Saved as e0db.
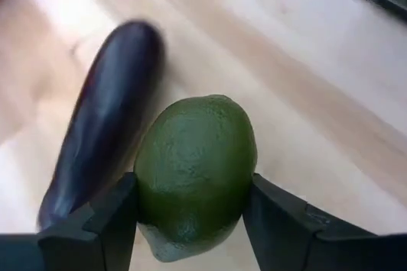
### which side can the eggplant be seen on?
Left

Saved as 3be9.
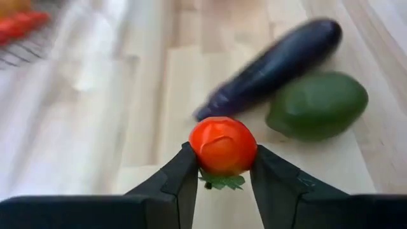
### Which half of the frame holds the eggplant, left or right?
Right

